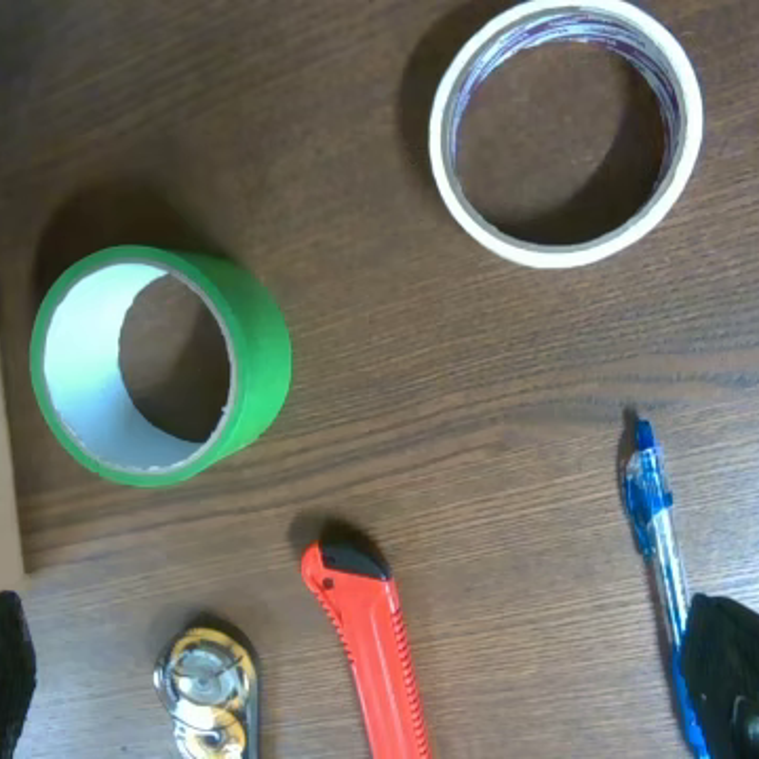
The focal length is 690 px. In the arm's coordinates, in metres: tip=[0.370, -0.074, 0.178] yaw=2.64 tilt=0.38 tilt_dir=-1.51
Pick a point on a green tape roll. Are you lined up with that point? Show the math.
Green tape roll: pixel (104, 431)
Where the gripper would land: (462, 417)
Gap right in the picture ≈ -0.141 m
Gap up in the picture ≈ -0.007 m
Picture right, in the arm's axes = (cos(yaw), sin(yaw)) = (cos(2.64), sin(2.64)) = (-0.877, 0.481)
Picture up, in the arm's axes = (-sin(yaw), cos(yaw)) = (-0.481, -0.877)
Move = gap right · picture right + gap up · picture up = -0.141 · (-0.877, 0.481) + (-0.007) · (-0.481, -0.877) = (0.127, -0.062) m
Target = tip + move = (0.370, -0.074) + (0.127, -0.062) = (0.497, -0.136) m
Distance to move = √(0.127² + (-0.062)²) = 0.141 m
Lined up (within 0.02 m)? 0.141 ≥ 0.02, so no
